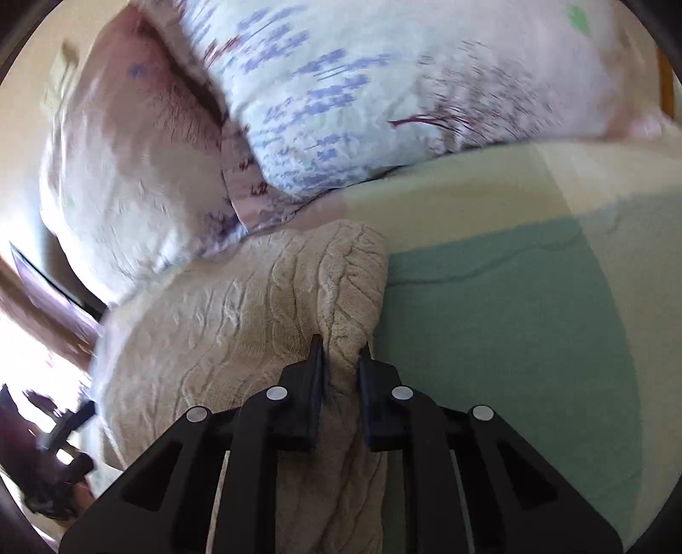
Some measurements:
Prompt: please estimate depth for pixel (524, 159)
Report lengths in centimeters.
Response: 13.5 cm

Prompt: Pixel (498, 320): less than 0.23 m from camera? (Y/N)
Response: Y

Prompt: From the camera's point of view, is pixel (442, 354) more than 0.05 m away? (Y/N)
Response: Y

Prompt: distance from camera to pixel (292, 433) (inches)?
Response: 2.5 in

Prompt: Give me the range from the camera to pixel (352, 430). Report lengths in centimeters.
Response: 8.8 cm

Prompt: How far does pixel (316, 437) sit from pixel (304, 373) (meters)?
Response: 0.027 m

